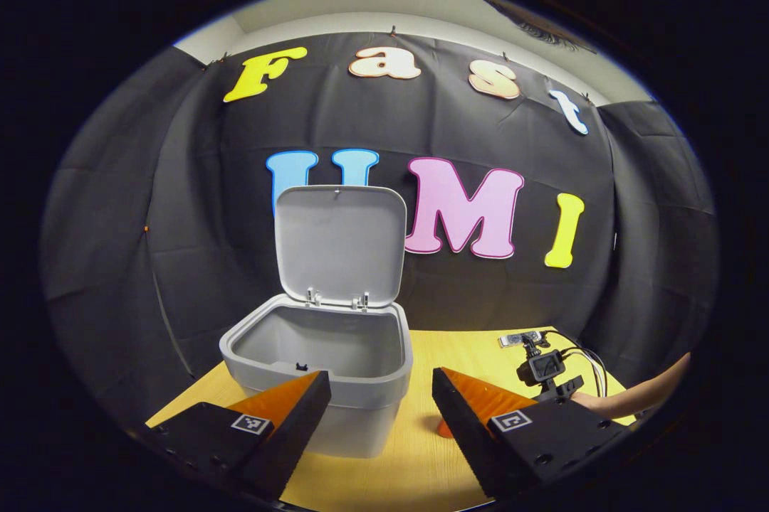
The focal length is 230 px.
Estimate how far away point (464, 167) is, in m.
0.543
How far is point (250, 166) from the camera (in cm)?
53.8
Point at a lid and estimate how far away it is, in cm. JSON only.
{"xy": [340, 221], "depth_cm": 30.3}
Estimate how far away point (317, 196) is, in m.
0.288
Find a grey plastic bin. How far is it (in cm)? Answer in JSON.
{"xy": [331, 326], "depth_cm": 36.4}
